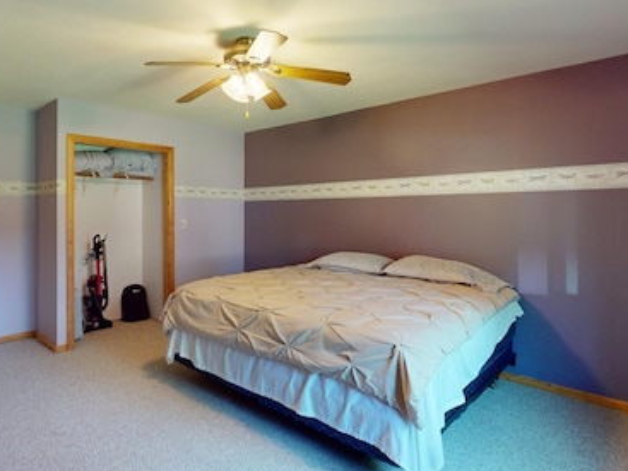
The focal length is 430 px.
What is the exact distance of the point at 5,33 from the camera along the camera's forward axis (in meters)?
2.20

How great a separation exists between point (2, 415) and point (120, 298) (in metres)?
2.41

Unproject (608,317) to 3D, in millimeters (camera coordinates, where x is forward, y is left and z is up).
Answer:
(3270, -1939, -539)

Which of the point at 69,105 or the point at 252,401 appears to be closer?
the point at 252,401

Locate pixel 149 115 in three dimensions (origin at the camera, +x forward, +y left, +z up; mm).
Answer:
(4240, 1756, 1272)

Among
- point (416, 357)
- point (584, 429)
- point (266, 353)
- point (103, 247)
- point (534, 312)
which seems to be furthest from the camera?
point (103, 247)

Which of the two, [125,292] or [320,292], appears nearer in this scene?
[320,292]

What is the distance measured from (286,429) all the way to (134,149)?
329cm

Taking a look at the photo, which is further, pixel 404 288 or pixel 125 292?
pixel 125 292

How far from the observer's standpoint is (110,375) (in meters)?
3.19

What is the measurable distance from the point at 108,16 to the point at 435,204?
2968 mm

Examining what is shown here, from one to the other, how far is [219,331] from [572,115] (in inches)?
114

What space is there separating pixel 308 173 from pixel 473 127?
5.74 feet

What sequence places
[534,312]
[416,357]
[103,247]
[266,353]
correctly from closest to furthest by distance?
[416,357], [266,353], [534,312], [103,247]

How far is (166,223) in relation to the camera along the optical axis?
4.59 m

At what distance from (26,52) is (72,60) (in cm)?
28

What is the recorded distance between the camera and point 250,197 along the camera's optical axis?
535 cm

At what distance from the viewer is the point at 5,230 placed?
3.75 m

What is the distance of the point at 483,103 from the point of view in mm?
3659

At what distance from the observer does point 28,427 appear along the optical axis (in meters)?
2.38

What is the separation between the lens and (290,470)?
7.29 feet

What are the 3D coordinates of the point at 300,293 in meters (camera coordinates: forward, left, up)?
(3.00, 0.12, -0.40)

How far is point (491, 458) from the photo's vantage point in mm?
2483
